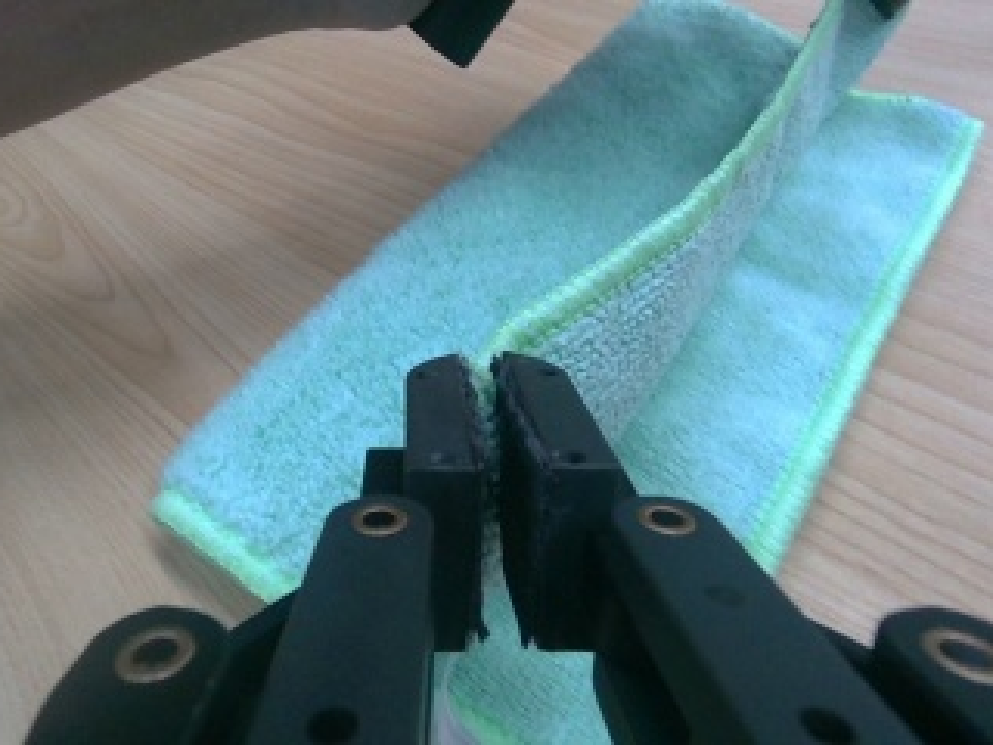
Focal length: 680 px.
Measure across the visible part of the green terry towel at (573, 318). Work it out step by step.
Physical span ≈ 13.1 cm
Edges: (448, 188), (789, 541)
Apparent span = √((789 − 448)² + (541 − 188)²) = 491 px
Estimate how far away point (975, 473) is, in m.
0.141
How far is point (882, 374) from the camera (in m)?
0.161
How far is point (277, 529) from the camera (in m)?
0.142
